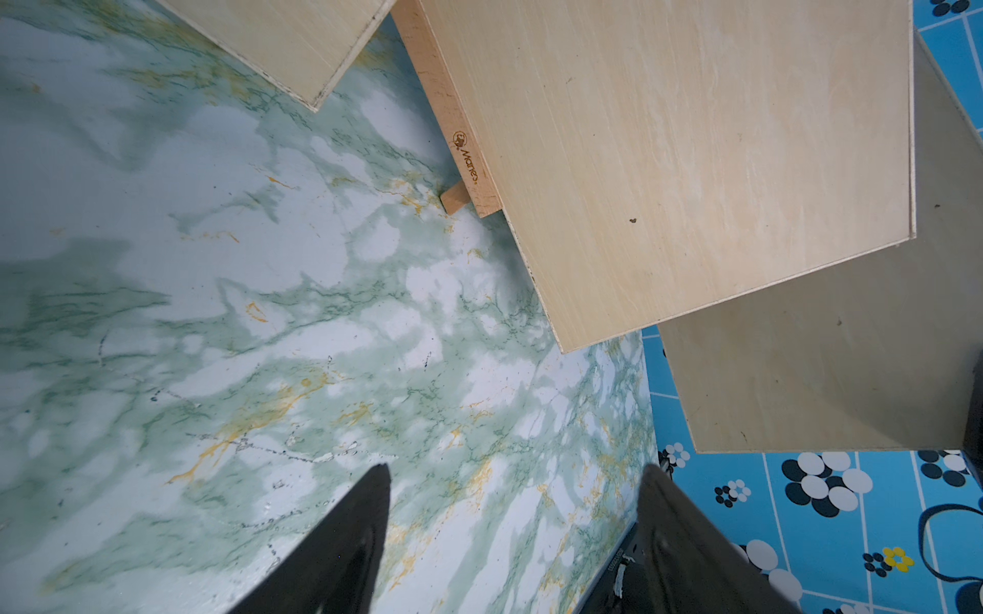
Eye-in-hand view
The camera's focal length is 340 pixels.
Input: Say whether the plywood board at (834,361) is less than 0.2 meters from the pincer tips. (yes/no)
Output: No.
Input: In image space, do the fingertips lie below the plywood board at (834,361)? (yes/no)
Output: Yes.
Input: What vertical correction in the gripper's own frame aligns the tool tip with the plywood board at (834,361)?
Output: Down by 0.115 meters.
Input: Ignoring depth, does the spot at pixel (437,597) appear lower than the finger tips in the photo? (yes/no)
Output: Yes.
